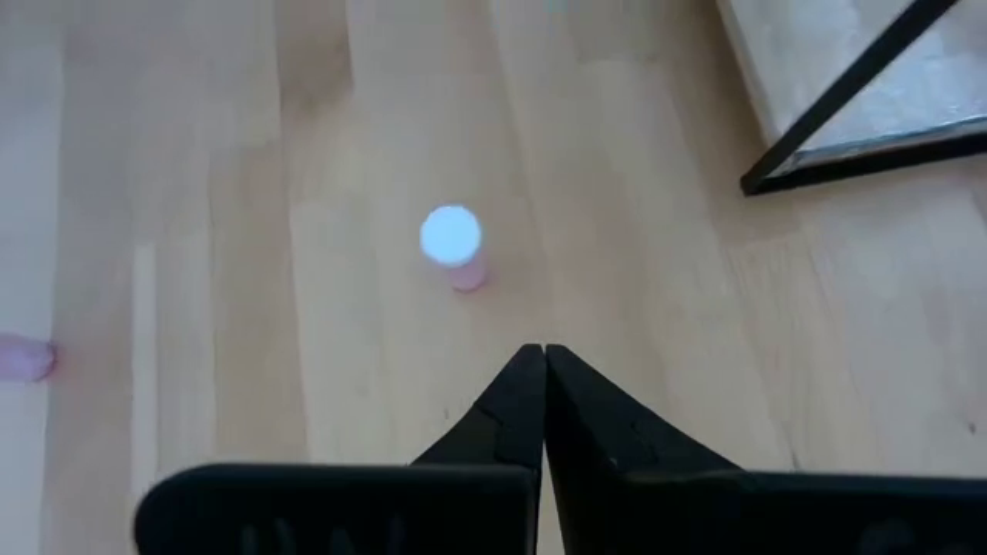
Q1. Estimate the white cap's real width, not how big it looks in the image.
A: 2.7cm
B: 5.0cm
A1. A

